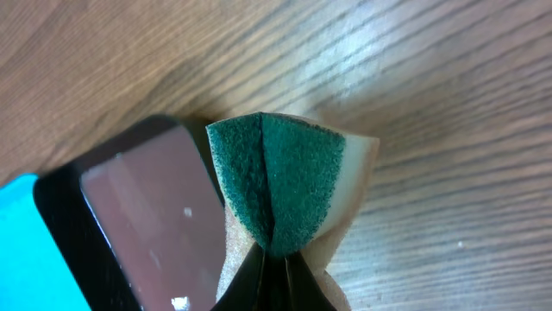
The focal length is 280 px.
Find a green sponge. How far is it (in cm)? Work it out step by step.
Pixel: (279, 159)
Edge pixels: (270, 114), (308, 242)
Size in the image = √((308 − 270)² + (242 − 114)²) = 134 px
Real size ≈ 4.1 cm
Depth = focal length × real size ÷ size in the image = 280 × 4.1 ÷ 134 = 8.6 cm
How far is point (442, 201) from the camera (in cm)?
17.4
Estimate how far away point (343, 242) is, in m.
0.20
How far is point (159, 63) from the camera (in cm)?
21.7
